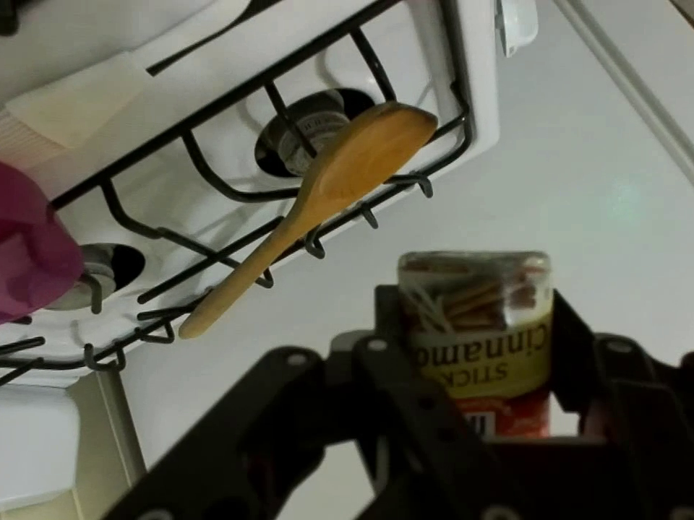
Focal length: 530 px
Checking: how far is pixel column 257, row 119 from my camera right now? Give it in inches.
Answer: I'd estimate 14.0 in.
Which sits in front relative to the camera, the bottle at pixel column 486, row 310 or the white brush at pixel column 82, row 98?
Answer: The bottle is closer.
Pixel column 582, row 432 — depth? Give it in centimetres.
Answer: It's 11.9 cm away.
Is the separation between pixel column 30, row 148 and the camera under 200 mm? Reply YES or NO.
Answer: NO
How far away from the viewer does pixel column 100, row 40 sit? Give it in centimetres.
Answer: Around 23.4 cm.
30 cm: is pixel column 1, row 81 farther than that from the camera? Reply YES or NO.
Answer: NO
